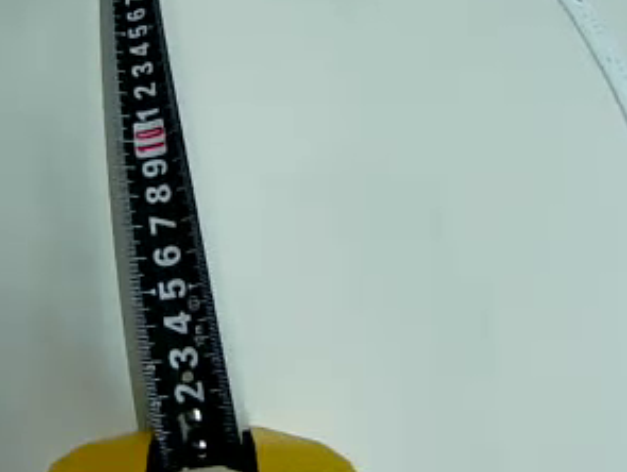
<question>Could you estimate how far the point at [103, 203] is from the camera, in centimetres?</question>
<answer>13.5</answer>
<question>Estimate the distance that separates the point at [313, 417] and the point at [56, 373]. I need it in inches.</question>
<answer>3.2</answer>
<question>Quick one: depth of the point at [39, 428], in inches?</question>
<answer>4.2</answer>
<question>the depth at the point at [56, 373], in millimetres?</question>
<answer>115</answer>
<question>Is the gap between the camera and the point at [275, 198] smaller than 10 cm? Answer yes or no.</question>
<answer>No.</answer>
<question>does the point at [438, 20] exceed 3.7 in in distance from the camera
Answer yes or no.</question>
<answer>Yes.</answer>
